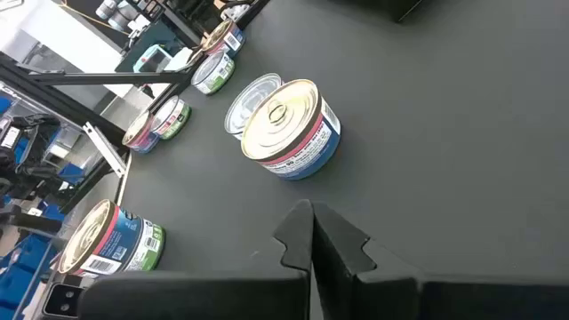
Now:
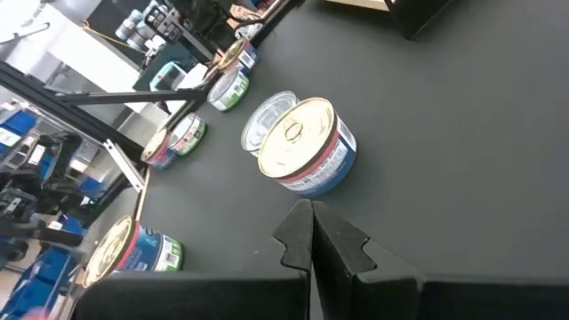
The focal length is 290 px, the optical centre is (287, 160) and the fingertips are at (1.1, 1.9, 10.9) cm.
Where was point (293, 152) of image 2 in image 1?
[276, 134]
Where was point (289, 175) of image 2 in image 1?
[272, 157]
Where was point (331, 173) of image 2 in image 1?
[314, 156]
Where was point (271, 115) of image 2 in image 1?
[255, 97]
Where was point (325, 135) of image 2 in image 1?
[309, 117]
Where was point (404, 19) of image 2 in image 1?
[393, 2]
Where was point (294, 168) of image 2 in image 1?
[277, 150]
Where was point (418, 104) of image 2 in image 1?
[403, 87]
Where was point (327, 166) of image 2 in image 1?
[310, 149]
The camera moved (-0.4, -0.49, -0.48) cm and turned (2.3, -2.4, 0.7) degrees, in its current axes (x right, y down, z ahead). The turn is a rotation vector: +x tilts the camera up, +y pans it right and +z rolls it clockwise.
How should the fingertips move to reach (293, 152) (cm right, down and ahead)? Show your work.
In image 1: (276, 134)
Lens distortion: small
With the camera's turn undone = (276, 134) rotated by (-2.3, 2.4, -0.7) degrees = (288, 146)
Parallax in y = 146 − 152 = -6 px, too small to triangulate
Depth by eye ≈ 24.6 cm
Right of the camera = (x − centre x) × depth / focal length = (293 − 287) × 24.6 / 290 = 0.5 cm
Down from the camera = (y − centre y) × depth / focal length = (152 − 160) × 24.6 / 290 = -0.7 cm
Offset = (right, down, depth) − fingertips = (0.5, -0.7, 24.6) − (1.1, 1.9, 10.9) = (-0.6, -2.6, 13.7) cm
Would the fingertips close on that exact spot? no
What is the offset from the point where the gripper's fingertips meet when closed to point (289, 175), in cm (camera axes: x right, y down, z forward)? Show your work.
In image 1: (272, 157)
Lens distortion: small
With the camera's turn undone = (272, 157) rotated by (-2.3, 2.4, -0.7) degrees = (284, 169)
Parallax in y = 169 − 175 = -6 px, too small to triangulate
Depth by eye ≈ 23.5 cm
Right of the camera = (x − centre x) × depth / focal length = (289 − 287) × 23.5 / 290 = 0.2 cm
Down from the camera = (y − centre y) × depth / focal length = (175 − 160) × 23.5 / 290 = 1.2 cm
Offset = (right, down, depth) − fingertips = (0.2, 1.2, 23.5) − (1.1, 1.9, 10.9) = (-0.9, -0.7, 12.6) cm
Would the fingertips close on that exact spot? no
